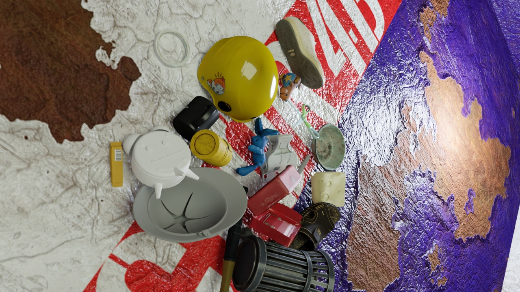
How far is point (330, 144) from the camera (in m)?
1.230
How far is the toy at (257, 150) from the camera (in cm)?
102.6
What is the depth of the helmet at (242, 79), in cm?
98.3
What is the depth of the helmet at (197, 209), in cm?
87.1
